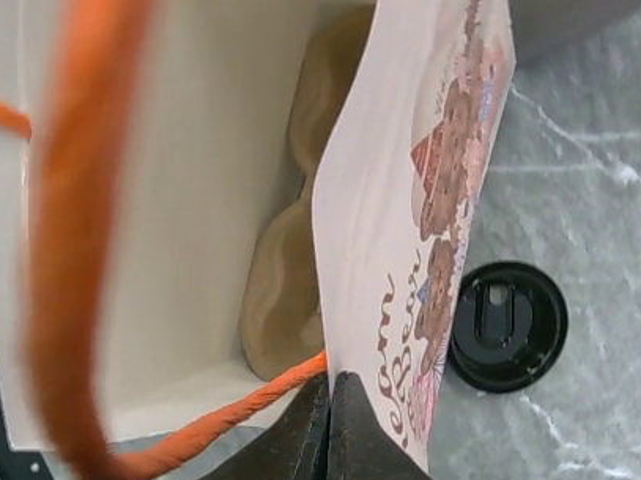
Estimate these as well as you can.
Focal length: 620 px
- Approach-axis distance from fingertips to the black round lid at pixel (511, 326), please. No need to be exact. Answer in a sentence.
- The axial distance from the jaws to the black round lid at pixel (511, 326) is 186 mm.
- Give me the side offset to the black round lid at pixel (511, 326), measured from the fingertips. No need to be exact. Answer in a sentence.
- To be in line with the black round lid at pixel (511, 326), the fingertips should slide 110 mm right.
